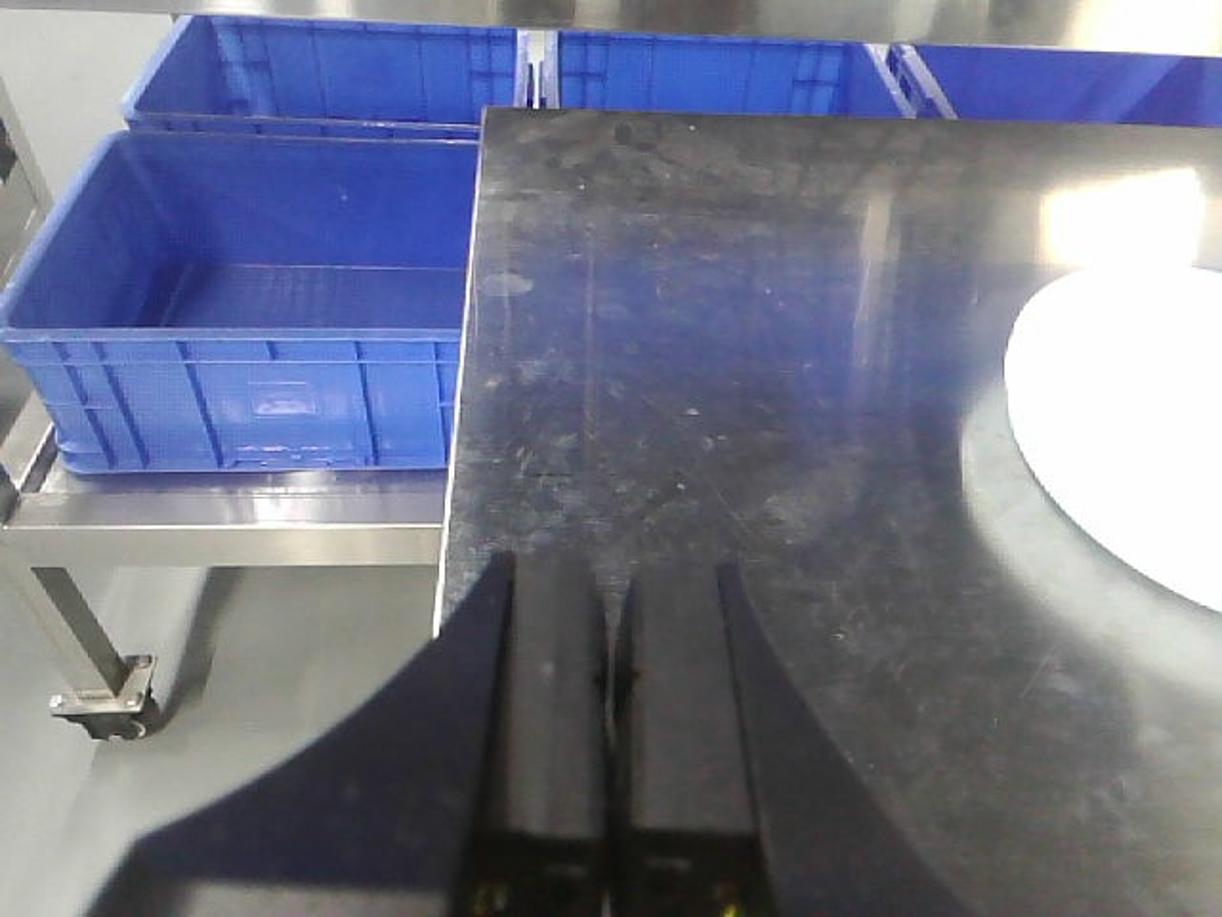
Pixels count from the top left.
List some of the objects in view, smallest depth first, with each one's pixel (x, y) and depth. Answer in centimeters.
- white plate: [1114, 377]; 41.2 cm
- blue plastic crate: [191, 302]; 106.1 cm
- blue plastic crate: [596, 69]; 127.3 cm
- blue plastic crate: [239, 75]; 132.3 cm

